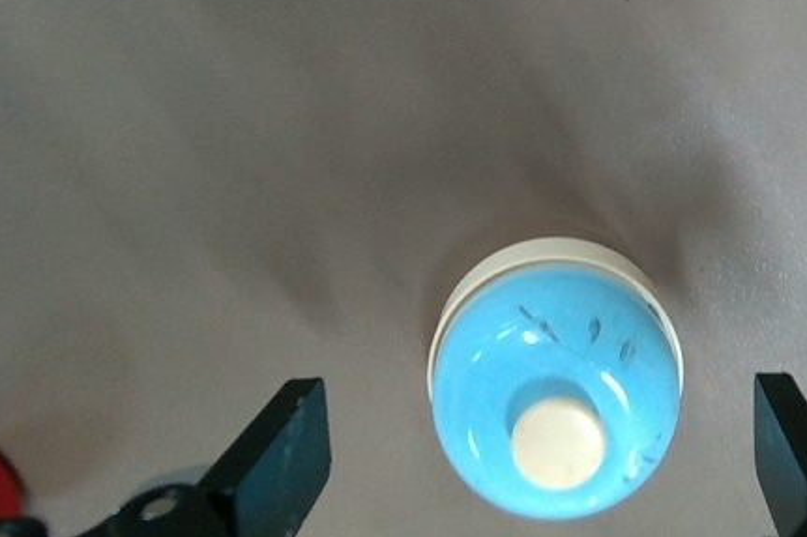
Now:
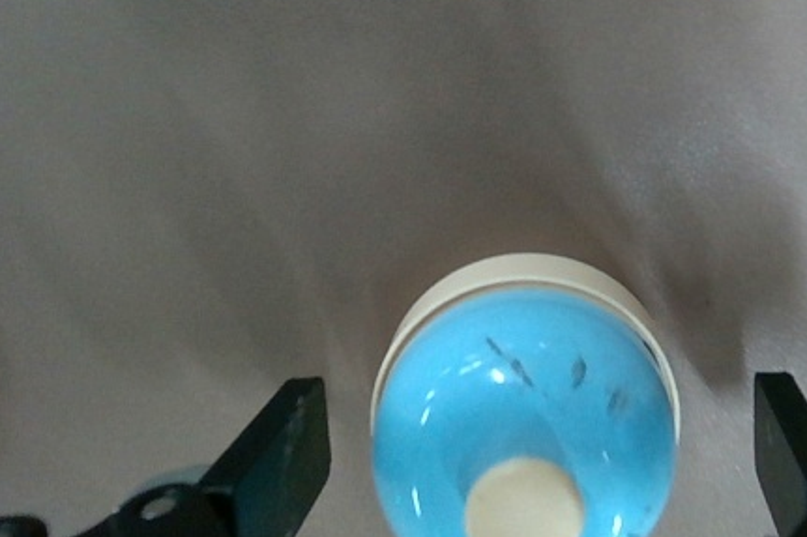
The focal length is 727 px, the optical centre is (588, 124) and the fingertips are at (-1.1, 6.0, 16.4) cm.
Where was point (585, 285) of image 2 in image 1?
[595, 260]
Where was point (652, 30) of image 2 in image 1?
[637, 44]
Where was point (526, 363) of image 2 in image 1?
[552, 325]
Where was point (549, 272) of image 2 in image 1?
[566, 251]
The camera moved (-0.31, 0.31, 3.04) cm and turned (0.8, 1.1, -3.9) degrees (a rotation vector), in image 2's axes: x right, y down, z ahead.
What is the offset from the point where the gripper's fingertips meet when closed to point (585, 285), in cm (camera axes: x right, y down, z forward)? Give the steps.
In image 1: (595, 260)
Lens distortion: small
Corrected for the turn = (595, 260) rotated by (-0.8, -1.1, 3.9) degrees = (571, 270)
Shift in y = 270 − 285 = -15 px
Pixels from centre = 270 − 124 = 146 px
Depth = (focal length × move down − pixels from centre × move ahead) ÷ shift = (727 × 0.31 − 146 × 3.04) ÷ (-15) = (225.37 − 443.84) ÷ (-15) = -218.47 ÷ (-15) = 14.6 cm
Right of the camera = (x − centre x) × depth ÷ focal length = (585 − 588) × 14.6 ÷ 727 = -0.1 cm
Down from the camera = (y − centre y) × depth ÷ focal length = (285 − 124) × 14.6 ÷ 727 = 3.2 cm
From the fingertips = (right, down, depth) − fingertips = (-0.1, 3.2, 14.6) − (-1.1, 6.0, 16.4) = (1.0, -2.8, -1.8) cm
Would closing now pinch that exact spot? no
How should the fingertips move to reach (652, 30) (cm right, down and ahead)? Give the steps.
In image 1: (637, 44)
Lens distortion: small
Corrected for the turn = (637, 44) rotated by (-0.8, -1.1, 3.9) degrees = (628, 57)
Shift in y = 57 − 30 = 27 px
Pixels from centre = 57 − 124 = -67 px
Depth = (focal length × move down − pixels from centre × move ahead) ÷ shift = (727 × 0.31 − (-67) × 3.04) ÷ 27 = (225.37 − (-203.68)) ÷ 27 = 429.05 ÷ 27 = 15.9 cm
Right of the camera = (x − centre x) × depth ÷ focal length = (652 − 588) × 15.9 ÷ 727 = 1.4 cm
Down from the camera = (y − centre y) × depth ÷ focal length = (30 − 124) × 15.9 ÷ 727 = -2.1 cm
From the fingertips = (right, down, depth) − fingertips = (1.4, -2.1, 15.9) − (-1.1, 6.0, 16.4) = (2.5, -8.1, -0.5) cm
Would closing now pinch that exact spot? no
